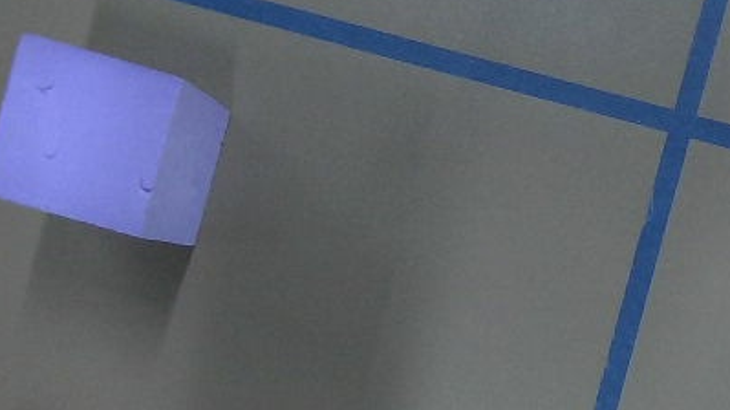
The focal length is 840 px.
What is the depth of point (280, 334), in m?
0.367
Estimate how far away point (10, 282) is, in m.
0.365
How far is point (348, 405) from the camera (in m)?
0.368
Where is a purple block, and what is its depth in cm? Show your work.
Location: (103, 140)
Opposite edges: (84, 220), (129, 63)
Size in the image = sqrt((129 - 84)^2 + (220 - 63)^2) = 163 px
Physical size ≈ 5.9 cm
Depth = focal length * physical size / size in the image = 840 * 5.9 / 163 = 30.4 cm
